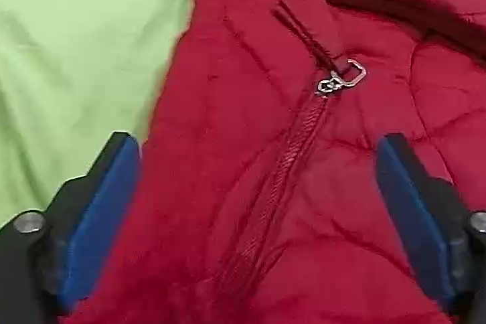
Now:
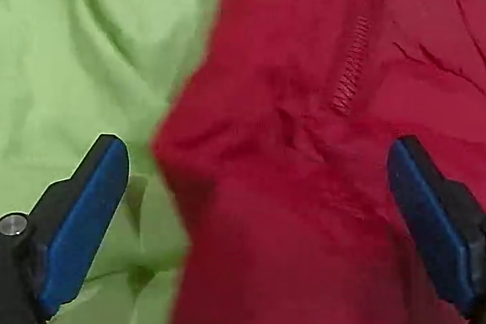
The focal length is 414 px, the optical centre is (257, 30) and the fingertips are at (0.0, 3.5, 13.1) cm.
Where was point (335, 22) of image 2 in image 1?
[243, 201]
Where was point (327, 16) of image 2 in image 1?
[236, 193]
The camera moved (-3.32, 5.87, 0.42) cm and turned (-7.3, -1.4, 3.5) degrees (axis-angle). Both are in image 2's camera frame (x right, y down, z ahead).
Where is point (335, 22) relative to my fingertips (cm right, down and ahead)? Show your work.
Match in image 1: (243, 201)
Lens distortion: too large to triangulate
Estimated depth ≈ 17.6 cm
Right of the camera = (x − centre x) × depth ÷ focal length = (335 − 257) × 17.6 ÷ 414 = 3.3 cm
Down from the camera = (y − centre y) × depth ÷ focal length = (22 − 30) × 17.6 ÷ 414 = -0.3 cm
Offset = (right, down, depth) − fingertips = (3.3, -0.3, 17.6) − (0.0, 3.5, 13.1) = (3.3, -3.8, 4.5) cm
Is that point where the fingertips would close? no
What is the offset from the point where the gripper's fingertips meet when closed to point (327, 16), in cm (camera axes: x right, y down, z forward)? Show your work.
Match in image 1: (236, 193)
Lens distortion: too large to triangulate
Estimated depth ≈ 17.6 cm
Right of the camera = (x − centre x) × depth ÷ focal length = (327 − 257) × 17.6 ÷ 414 = 3.0 cm
Down from the camera = (y − centre y) × depth ÷ focal length = (16 − 30) × 17.6 ÷ 414 = -0.6 cm
Offset = (right, down, depth) − fingertips = (3.0, -0.6, 17.6) − (0.0, 3.5, 13.1) = (3.0, -4.1, 4.5) cm
Is that point where the fingertips would close? no
